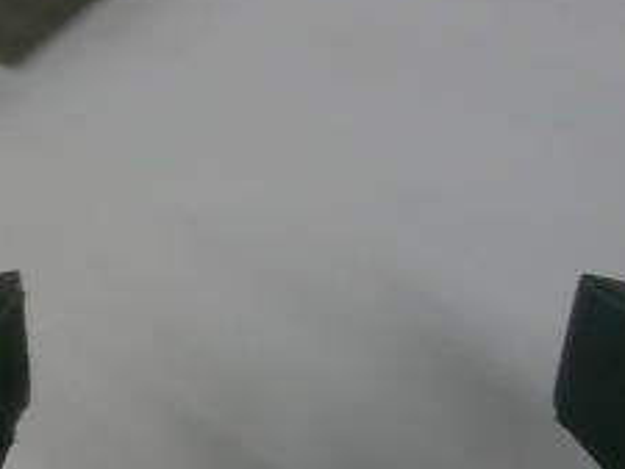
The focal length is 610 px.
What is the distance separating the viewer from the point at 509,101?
24.6 centimetres

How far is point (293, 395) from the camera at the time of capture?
0.577 ft

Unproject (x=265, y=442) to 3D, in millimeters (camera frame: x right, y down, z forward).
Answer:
(-13, 59, 168)

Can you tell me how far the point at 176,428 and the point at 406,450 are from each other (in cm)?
6.5

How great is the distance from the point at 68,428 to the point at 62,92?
16.0 centimetres

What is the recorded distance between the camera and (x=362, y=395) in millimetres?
175

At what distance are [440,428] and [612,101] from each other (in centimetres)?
14.7

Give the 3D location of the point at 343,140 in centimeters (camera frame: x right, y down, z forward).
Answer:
(1.1, -3.6, 23.8)

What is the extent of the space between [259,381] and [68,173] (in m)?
0.121

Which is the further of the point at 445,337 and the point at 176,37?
the point at 176,37

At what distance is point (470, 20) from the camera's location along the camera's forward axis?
27.8 cm

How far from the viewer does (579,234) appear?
207 mm

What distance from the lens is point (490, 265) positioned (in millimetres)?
201

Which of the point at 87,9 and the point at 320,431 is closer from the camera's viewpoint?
the point at 320,431

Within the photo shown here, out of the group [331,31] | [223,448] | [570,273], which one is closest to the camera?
[223,448]

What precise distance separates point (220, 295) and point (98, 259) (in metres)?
0.049

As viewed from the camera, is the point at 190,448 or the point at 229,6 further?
the point at 229,6

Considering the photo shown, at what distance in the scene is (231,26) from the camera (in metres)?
0.286

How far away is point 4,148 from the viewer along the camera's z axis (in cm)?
24.6

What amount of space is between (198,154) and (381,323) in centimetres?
10.1

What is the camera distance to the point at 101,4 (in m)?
0.305

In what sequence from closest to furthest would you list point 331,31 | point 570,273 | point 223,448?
1. point 223,448
2. point 570,273
3. point 331,31

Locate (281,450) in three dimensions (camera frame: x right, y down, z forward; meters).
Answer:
(-0.009, 0.061, 0.166)
